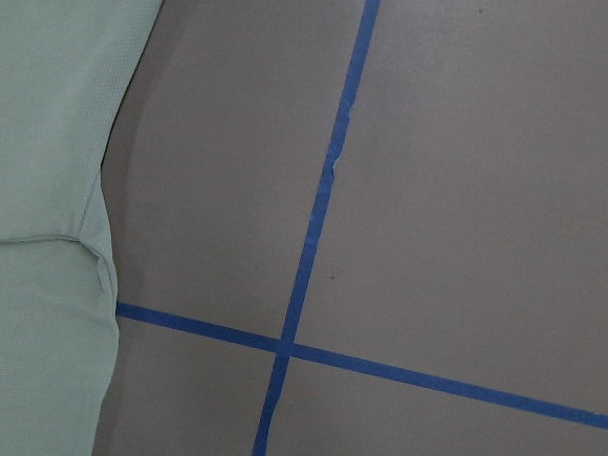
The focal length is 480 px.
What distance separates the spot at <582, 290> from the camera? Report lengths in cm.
Approx. 34.9 cm.

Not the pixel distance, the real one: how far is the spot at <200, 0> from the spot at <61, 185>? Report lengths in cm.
Approx. 16.0 cm.

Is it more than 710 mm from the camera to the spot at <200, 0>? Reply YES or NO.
NO.

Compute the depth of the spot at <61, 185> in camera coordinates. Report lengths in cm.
Approx. 33.3 cm.

